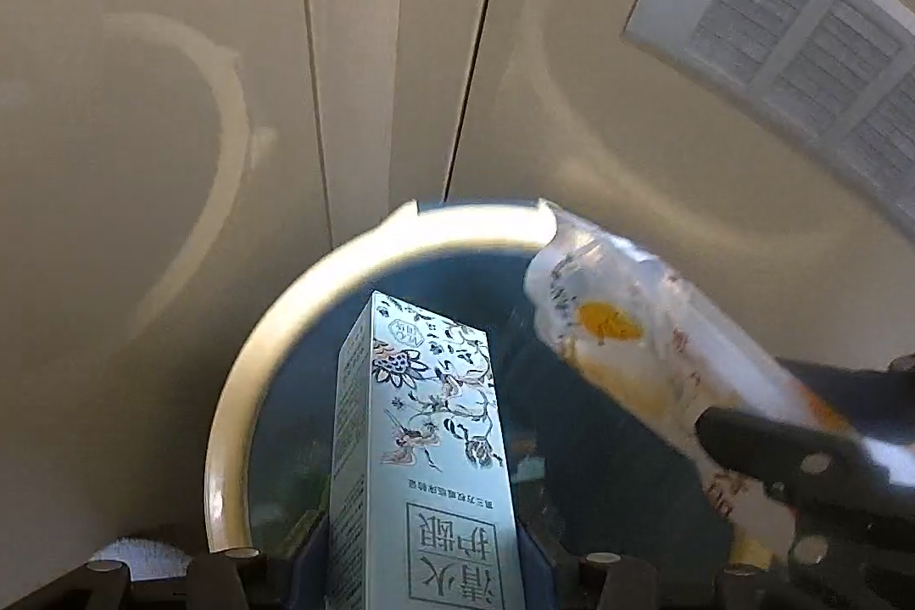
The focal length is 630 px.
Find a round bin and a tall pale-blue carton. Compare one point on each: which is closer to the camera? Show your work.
Round bin: pixel (227, 437), depth: about 28.4 cm
Tall pale-blue carton: pixel (422, 488), depth: about 14.2 cm
Depths: 14.2 < 28.4
Closer: tall pale-blue carton
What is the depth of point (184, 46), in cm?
16.5
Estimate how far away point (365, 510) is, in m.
0.133
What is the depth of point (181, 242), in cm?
23.5
